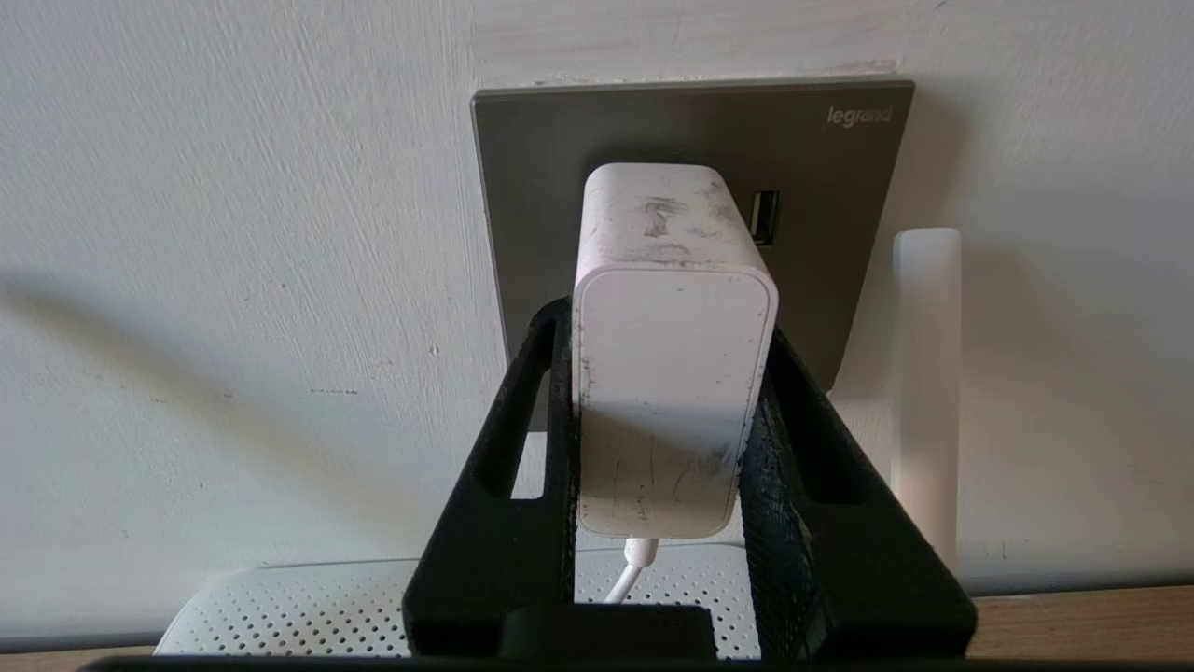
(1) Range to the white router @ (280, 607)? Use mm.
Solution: 208 millimeters
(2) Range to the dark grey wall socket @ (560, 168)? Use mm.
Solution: 128 millimeters
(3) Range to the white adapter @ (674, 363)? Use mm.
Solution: 95 millimeters
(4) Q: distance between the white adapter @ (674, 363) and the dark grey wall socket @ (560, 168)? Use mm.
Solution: 56 millimeters
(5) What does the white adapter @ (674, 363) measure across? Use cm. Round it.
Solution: 3 centimeters
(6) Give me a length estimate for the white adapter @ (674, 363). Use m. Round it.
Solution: 0.07 meters
